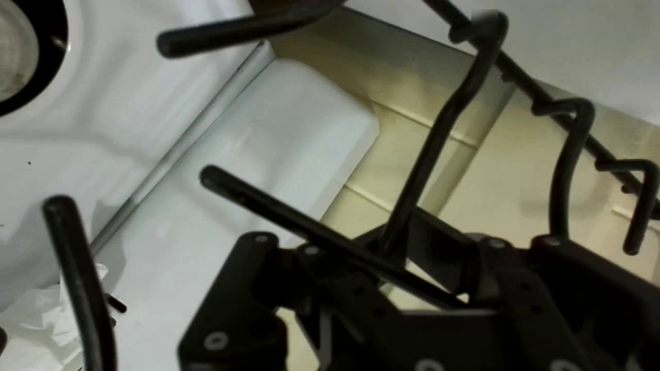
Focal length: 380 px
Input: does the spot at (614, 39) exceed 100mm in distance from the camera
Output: yes
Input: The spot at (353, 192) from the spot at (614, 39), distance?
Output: around 199mm
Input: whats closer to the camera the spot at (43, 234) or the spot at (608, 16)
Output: the spot at (608, 16)
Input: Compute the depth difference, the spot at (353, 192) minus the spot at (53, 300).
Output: around 99mm
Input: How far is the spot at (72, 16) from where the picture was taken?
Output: around 206mm
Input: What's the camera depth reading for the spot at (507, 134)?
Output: around 300mm
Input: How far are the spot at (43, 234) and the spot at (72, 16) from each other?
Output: around 138mm
